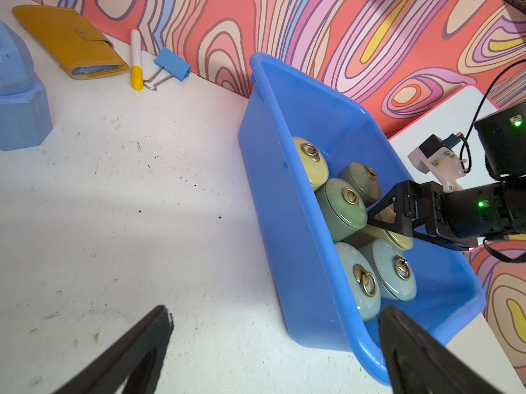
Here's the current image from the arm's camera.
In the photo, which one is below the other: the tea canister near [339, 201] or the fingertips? In the photo, the fingertips are below the tea canister near [339, 201].
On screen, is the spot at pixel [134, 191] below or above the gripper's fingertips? The spot at pixel [134, 191] appears above the gripper's fingertips in the 2D image.
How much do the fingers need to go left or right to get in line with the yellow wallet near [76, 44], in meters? In the left-right direction, the yellow wallet near [76, 44] is displaced from the claw by 0.259 m left.
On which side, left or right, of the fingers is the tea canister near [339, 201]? The lateral correction needed for the tea canister near [339, 201] is to the right.
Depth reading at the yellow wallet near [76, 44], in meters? The range from the camera to the yellow wallet near [76, 44] is 0.289 m.
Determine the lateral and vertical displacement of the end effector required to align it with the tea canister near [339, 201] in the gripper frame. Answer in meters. The in-plane displacement from the gripper axis to the tea canister near [339, 201] amounts to 0.089 m right and 0.056 m down.
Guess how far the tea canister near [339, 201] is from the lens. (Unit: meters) The camera is separated from the tea canister near [339, 201] by 0.299 m.
